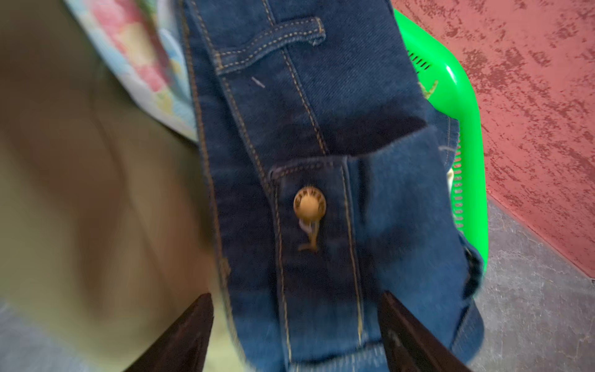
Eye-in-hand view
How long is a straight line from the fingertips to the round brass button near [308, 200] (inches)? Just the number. 1.8
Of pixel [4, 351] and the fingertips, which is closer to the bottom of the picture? pixel [4, 351]
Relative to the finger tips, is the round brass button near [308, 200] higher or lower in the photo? higher
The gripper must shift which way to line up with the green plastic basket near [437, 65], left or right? right
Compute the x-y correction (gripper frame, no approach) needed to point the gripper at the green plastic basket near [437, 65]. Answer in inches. 6.7 right; 3.7 up
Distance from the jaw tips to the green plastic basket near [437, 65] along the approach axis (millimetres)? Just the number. 215
